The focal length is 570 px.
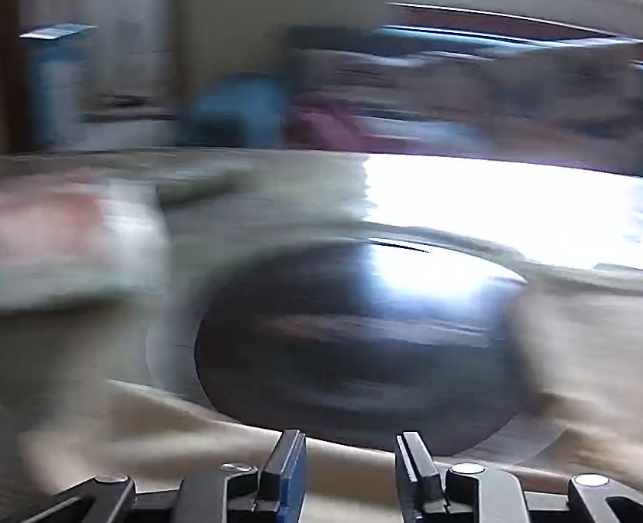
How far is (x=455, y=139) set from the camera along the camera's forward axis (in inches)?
65.39

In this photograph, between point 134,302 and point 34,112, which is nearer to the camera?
point 134,302

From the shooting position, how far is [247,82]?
1678 mm

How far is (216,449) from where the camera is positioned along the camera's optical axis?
23.7cm

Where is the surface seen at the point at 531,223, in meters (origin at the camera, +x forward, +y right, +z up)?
(0.463, 0.180, 0.035)

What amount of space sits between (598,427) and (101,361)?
25.8cm

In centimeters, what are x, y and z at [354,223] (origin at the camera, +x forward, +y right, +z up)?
(45.0, 2.6, 3.0)

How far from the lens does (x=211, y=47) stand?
76.46 inches

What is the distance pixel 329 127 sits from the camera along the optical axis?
150.9 centimetres

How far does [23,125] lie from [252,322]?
2.314 meters

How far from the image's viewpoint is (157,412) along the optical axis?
0.258 m

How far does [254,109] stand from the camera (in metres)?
1.356

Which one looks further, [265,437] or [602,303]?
[602,303]

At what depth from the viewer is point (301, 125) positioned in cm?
155.0

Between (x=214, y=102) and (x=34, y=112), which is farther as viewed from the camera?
(x=34, y=112)

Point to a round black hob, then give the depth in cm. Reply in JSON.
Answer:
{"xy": [355, 351], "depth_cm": 30.8}

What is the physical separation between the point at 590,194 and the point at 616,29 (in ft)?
8.026

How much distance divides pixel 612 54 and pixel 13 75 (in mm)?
2343
